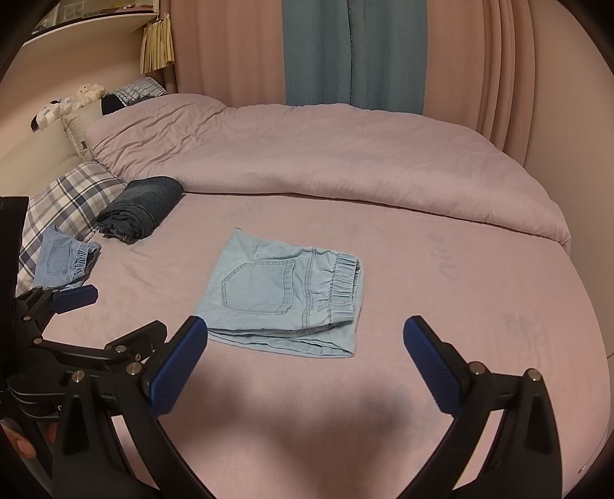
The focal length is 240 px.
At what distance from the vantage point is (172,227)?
48.4 centimetres

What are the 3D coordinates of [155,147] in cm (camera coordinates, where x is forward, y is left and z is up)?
(69.3, 58.5, 39.6)

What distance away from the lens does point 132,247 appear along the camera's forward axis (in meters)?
0.439

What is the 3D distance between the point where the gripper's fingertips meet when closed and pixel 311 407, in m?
0.165

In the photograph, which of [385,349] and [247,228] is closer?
[385,349]

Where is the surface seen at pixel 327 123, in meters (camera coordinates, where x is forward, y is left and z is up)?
(0.774, -0.063, 0.469)

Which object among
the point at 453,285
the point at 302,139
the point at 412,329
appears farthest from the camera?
the point at 302,139

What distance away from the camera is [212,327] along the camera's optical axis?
0.272m

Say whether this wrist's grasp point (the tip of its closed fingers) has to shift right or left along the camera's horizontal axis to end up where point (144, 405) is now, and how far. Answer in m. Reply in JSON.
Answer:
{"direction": "left", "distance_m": 0.052}

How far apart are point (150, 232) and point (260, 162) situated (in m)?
0.321

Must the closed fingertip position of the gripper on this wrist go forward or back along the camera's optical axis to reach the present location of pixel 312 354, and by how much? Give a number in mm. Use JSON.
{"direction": "forward", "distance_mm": 140}

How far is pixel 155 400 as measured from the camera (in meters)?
0.056

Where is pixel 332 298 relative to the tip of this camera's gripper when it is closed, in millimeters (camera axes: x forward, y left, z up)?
(162, -27, -22)

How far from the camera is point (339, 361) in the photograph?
0.863 feet

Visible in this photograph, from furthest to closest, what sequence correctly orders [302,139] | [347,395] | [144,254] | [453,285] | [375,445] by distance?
[302,139]
[144,254]
[453,285]
[347,395]
[375,445]

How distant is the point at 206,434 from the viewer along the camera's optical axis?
190 mm

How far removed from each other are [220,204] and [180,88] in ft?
3.908

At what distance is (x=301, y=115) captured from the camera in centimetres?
85.8

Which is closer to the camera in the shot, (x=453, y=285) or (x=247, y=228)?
(x=453, y=285)

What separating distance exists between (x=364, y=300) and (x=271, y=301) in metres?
0.132

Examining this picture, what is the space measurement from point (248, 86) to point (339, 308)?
1.256m

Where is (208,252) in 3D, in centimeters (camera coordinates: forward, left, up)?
(41.7, 19.0, -0.1)

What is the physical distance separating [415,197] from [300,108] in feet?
2.431

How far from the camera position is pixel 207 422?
0.664ft

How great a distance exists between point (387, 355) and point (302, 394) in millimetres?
114

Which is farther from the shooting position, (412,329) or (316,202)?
(316,202)

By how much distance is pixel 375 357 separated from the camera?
0.263 meters
